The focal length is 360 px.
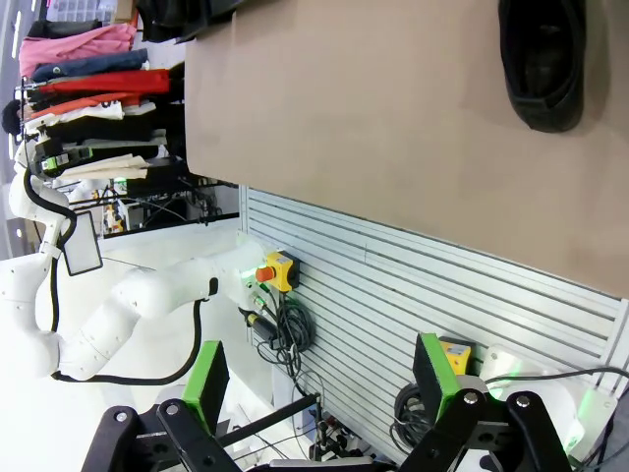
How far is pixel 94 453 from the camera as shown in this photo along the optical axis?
72 millimetres

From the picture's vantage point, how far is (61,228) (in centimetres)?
76.2

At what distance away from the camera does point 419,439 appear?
624 millimetres

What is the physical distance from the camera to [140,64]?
1678 millimetres

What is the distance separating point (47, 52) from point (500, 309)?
2262 mm

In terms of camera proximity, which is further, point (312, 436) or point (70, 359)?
point (312, 436)

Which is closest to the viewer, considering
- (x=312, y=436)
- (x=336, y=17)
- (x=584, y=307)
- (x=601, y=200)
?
(x=601, y=200)

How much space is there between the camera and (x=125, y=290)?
75.7cm

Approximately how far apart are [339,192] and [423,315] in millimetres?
276

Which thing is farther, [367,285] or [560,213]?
[367,285]

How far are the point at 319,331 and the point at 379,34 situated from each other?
687 mm

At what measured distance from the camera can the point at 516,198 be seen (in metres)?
0.325

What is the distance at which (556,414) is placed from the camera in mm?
397

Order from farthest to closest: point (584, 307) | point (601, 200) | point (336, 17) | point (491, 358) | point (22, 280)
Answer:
1. point (22, 280)
2. point (491, 358)
3. point (336, 17)
4. point (584, 307)
5. point (601, 200)

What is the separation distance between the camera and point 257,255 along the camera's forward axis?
38.45 inches

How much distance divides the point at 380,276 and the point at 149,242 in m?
0.933

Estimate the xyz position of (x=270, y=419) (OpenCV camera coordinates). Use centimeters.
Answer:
(-8.1, 34.9, 64.7)

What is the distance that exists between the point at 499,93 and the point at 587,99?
0.317 ft

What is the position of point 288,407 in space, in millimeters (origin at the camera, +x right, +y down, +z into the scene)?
(-48, 338, 681)

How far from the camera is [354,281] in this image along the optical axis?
74.7cm

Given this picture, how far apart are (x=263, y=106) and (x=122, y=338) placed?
2.021ft

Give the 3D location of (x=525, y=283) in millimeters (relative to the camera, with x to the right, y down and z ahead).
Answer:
(312, 59, 453)

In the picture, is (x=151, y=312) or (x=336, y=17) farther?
(x=151, y=312)
